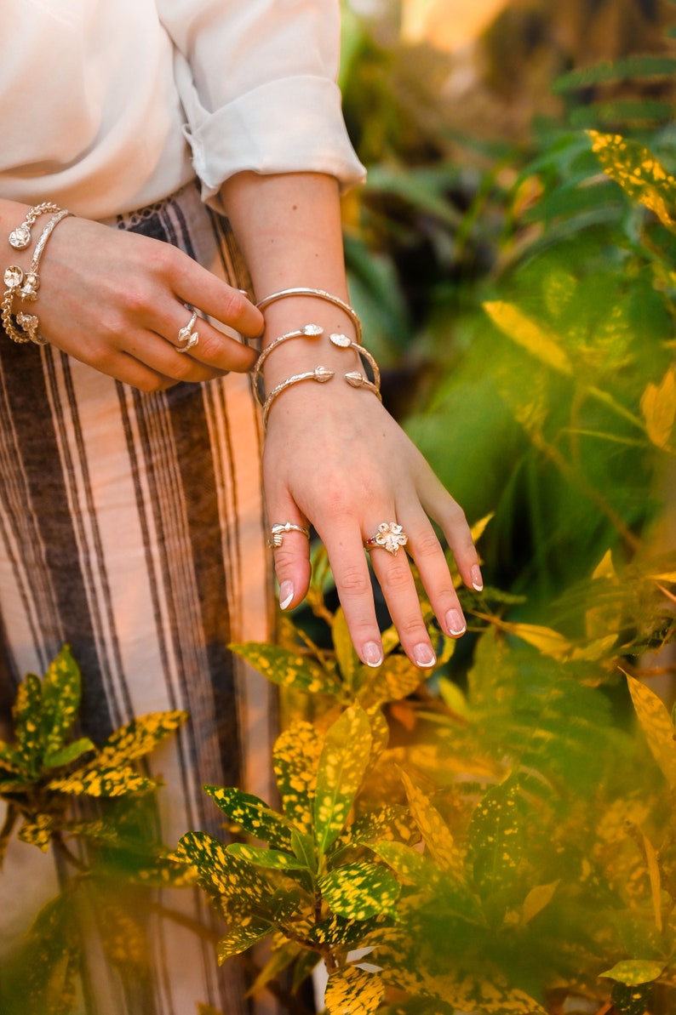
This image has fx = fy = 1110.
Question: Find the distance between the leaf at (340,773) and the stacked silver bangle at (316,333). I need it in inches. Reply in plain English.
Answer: That's roughly 11 inches.

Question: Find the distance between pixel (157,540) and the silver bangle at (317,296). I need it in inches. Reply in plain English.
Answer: That's roughly 8 inches.

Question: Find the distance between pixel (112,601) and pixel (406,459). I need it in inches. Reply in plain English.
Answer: That's roughly 10 inches.

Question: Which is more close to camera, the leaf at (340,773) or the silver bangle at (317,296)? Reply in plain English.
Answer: Looks like the leaf.

